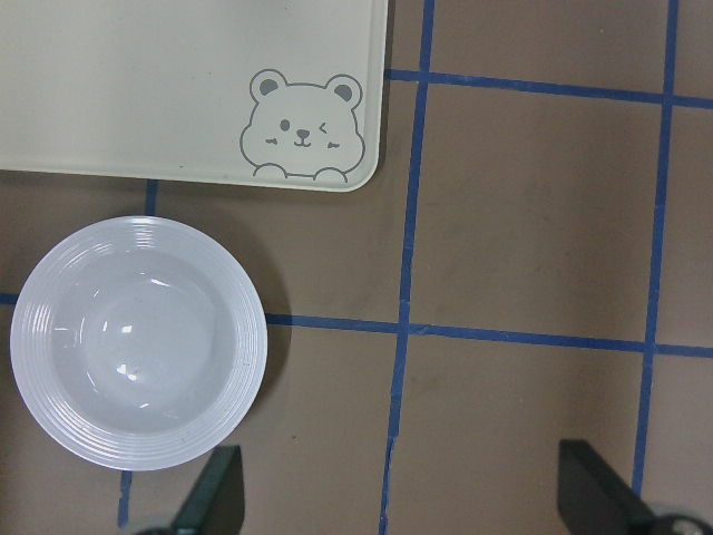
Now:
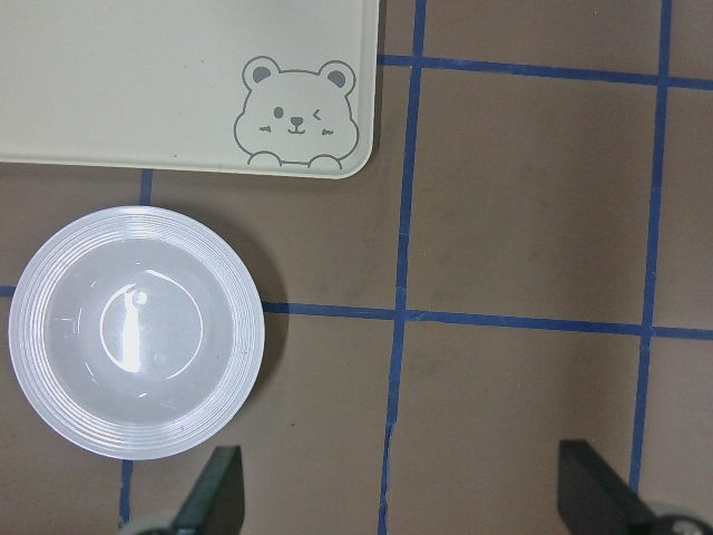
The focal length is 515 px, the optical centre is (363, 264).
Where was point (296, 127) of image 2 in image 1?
[303, 140]
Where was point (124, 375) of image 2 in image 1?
[125, 384]
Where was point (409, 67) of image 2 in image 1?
[416, 82]
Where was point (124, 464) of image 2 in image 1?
[123, 475]
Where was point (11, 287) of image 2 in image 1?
[14, 295]
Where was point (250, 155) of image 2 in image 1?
[255, 167]
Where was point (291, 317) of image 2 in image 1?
[294, 329]
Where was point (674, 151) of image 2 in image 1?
[678, 169]
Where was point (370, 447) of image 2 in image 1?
[371, 461]
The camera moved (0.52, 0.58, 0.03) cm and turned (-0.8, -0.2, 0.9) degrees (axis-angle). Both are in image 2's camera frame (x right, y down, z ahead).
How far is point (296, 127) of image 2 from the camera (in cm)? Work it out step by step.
Same point in image 1: (303, 140)
Lens distortion: small
Without the rotation = (303, 140) rotated by (0.8, 0.2, -0.9) degrees = (303, 133)
Shift in x = 303 - 296 = 7 px, too small to triangulate
Estimated depth ≈ 47.9 cm
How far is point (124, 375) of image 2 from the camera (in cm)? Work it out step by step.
Same point in image 1: (125, 384)
Lens distortion: small
Without the rotation = (125, 384) rotated by (0.8, 0.2, -0.9) degrees = (130, 380)
Shift in x = 130 - 124 = 6 px, too small to triangulate
Estimated depth ≈ 47.3 cm
